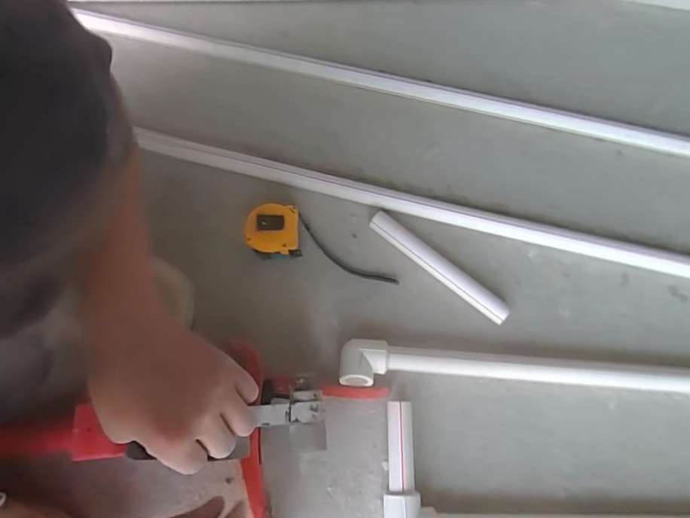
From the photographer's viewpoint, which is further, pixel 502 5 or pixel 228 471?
pixel 502 5

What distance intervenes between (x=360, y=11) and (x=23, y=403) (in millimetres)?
706

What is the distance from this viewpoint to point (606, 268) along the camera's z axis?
0.563 m

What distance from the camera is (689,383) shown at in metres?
0.488

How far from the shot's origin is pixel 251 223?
1.767 feet

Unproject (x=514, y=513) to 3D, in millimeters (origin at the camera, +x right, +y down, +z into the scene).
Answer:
(169, 253, 446)

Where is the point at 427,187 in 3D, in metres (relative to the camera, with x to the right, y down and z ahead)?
(0.112, -0.097, 0.608)

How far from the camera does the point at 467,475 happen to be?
47.1 cm

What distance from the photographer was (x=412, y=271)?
1.806 feet

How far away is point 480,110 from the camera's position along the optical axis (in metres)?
0.641

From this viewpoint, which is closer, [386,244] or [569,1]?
[386,244]

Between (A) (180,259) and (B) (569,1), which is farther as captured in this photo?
(B) (569,1)

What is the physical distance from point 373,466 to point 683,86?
27.69 inches

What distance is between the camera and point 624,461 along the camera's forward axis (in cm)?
48.3

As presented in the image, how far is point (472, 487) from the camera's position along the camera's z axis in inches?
18.33

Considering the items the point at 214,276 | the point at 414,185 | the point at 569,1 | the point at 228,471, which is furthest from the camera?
the point at 569,1

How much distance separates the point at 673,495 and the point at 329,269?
438mm

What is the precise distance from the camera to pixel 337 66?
660 mm

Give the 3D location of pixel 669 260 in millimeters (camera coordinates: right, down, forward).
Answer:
(399, 2, 552)

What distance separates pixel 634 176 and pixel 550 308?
9.28 inches

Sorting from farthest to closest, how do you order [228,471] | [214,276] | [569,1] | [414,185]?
[569,1] → [414,185] → [214,276] → [228,471]

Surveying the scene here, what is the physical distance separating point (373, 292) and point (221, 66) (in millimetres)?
423

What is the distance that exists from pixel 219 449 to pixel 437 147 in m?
0.473
